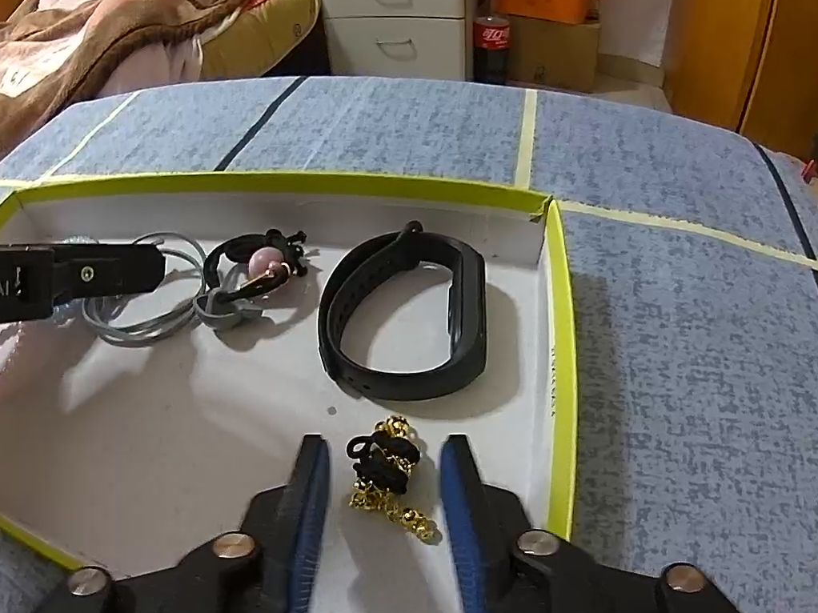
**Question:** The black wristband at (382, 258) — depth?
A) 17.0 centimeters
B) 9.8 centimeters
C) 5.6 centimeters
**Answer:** A

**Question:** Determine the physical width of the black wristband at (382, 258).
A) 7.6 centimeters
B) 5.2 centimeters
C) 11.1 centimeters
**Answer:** B

